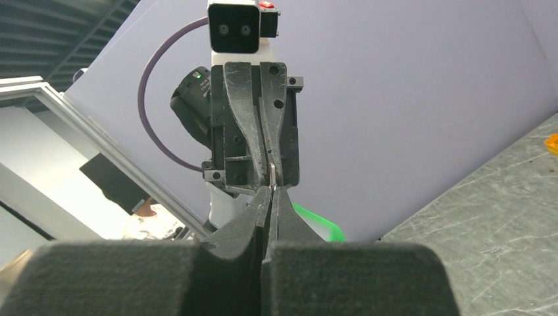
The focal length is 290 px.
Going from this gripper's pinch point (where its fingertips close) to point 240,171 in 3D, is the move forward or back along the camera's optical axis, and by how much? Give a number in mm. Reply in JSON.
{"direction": "forward", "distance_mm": 76}

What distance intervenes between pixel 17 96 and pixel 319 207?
785mm

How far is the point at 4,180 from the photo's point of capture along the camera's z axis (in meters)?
2.603

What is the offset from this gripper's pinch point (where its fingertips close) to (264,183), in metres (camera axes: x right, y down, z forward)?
(-0.006, -0.003, 0.017)

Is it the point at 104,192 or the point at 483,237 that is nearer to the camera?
the point at 483,237

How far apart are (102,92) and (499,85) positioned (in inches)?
41.02

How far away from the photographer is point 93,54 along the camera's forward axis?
11.884 feet

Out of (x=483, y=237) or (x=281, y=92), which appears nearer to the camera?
(x=281, y=92)

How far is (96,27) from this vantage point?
321.7 cm

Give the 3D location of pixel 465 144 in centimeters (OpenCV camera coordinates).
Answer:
(52.4, -3.5, 81.9)

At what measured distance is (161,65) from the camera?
0.695m

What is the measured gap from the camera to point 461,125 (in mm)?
801

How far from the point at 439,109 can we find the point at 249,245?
847mm

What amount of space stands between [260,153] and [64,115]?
74.6 cm

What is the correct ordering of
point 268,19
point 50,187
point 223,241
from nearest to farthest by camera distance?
point 223,241 < point 268,19 < point 50,187

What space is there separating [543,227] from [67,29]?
389.1cm

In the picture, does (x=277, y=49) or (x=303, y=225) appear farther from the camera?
(x=277, y=49)

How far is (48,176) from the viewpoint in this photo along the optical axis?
9.415ft

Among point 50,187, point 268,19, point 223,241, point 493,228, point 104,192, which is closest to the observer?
point 223,241

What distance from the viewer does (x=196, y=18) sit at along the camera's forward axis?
667 millimetres

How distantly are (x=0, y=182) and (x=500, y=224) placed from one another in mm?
3669

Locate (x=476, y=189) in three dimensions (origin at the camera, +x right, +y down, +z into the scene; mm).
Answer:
(513, 87, 757)

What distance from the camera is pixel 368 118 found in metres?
0.779

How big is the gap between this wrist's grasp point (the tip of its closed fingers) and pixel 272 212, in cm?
4.4

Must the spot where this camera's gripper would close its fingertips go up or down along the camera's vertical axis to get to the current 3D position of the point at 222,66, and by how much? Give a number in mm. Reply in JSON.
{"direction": "up", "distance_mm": 93}

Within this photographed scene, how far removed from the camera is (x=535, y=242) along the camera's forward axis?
56.8cm

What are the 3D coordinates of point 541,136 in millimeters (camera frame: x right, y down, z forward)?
(676, -53, 741)
